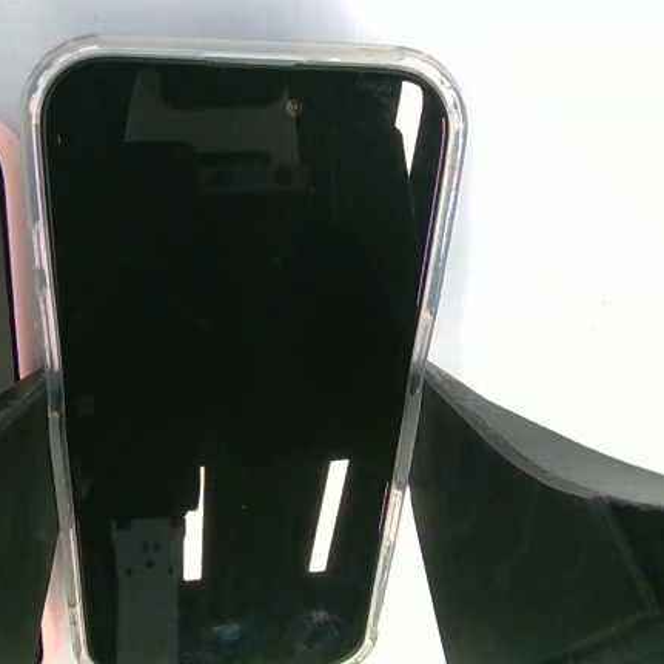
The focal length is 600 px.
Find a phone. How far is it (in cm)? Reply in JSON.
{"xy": [244, 202], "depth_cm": 11.9}
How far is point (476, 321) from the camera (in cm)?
14.6
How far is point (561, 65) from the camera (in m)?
0.134
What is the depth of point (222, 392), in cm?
13.1
